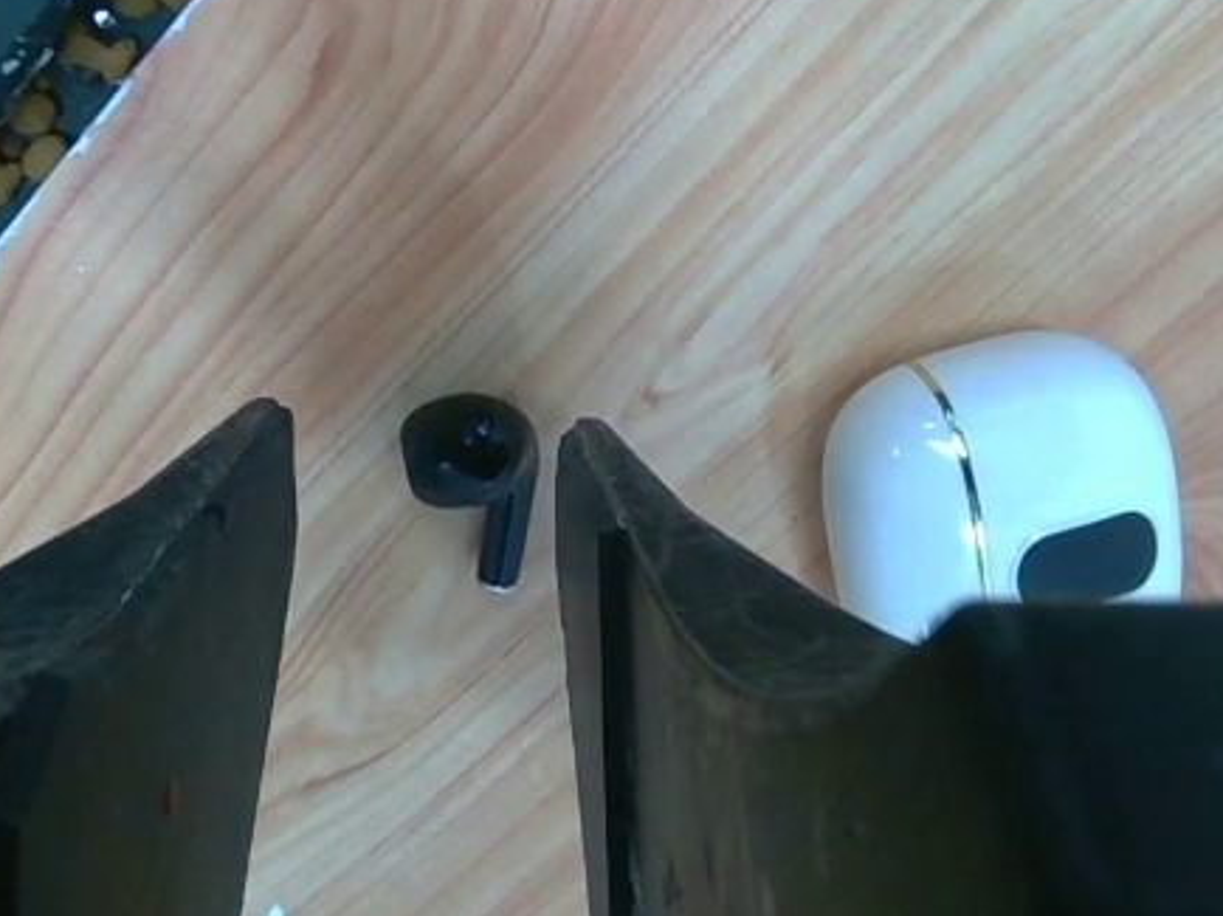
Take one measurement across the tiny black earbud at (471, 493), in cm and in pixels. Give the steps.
Real size: about 1.6 cm
Opposite edges: (415, 493), (531, 493)
Size in the image = 531 - 415 = 116 px
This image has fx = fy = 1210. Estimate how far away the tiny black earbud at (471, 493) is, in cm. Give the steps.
Distance from the camera = focal length * real size / size in the image = 1210 * 1.6 / 116 = 16.7 cm
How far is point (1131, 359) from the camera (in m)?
0.171
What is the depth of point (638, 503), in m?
0.109
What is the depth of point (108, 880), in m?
0.074
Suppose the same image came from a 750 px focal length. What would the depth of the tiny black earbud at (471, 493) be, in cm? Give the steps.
Distance from the camera = focal length * real size / size in the image = 750 * 1.6 / 116 = 10.3 cm
